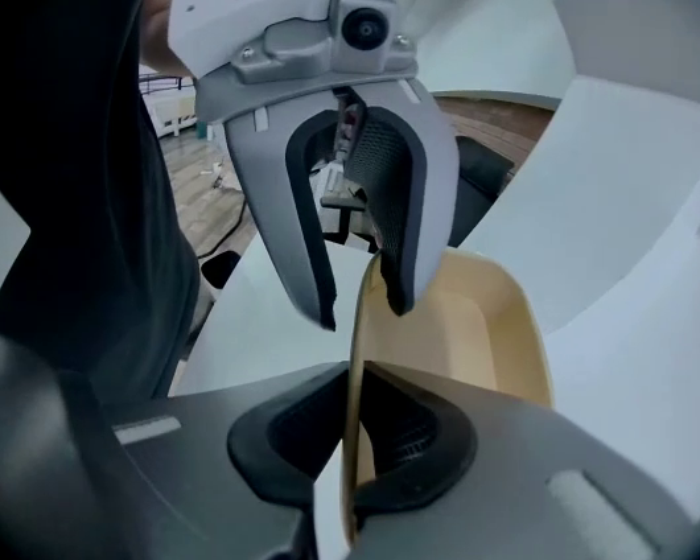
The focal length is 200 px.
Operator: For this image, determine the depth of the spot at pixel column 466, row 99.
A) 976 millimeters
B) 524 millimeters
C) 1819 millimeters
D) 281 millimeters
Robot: A
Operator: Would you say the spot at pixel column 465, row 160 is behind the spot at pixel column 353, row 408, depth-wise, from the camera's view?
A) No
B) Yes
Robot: B
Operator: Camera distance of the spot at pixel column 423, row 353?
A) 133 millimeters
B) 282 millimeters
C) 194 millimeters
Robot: A
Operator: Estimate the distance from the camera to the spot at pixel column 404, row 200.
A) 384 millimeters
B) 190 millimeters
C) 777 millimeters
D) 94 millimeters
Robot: D
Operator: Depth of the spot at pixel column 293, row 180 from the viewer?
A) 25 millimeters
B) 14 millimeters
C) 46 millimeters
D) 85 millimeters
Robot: D
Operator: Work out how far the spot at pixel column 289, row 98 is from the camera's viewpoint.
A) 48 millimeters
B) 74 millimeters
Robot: B
